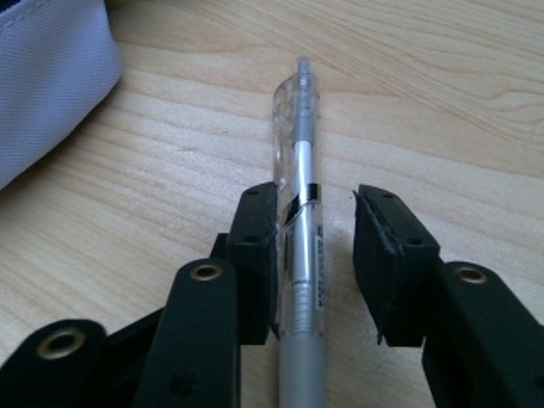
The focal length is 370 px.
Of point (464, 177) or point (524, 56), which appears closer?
point (464, 177)

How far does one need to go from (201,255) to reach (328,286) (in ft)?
0.12

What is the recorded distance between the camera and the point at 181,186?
118mm

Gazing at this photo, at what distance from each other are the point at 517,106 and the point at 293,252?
111mm

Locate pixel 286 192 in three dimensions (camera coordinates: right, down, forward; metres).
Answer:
(0.004, -0.003, 0.099)

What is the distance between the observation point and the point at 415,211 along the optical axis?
11.6 cm

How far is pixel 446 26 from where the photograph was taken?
0.501ft

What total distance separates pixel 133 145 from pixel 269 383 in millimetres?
85

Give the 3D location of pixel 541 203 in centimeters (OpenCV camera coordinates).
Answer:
(9.0, 0.0, 11.9)

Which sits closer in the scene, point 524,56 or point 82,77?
point 82,77

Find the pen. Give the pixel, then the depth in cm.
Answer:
(301, 247), 9.0 cm

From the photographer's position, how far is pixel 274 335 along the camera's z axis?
0.09 meters

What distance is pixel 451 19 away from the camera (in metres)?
0.15

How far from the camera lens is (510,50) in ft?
0.49

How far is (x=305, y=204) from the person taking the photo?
9.5 cm

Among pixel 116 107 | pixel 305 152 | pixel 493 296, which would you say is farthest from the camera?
pixel 116 107

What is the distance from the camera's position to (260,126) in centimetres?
12.8

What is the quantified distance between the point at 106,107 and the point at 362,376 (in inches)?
4.65
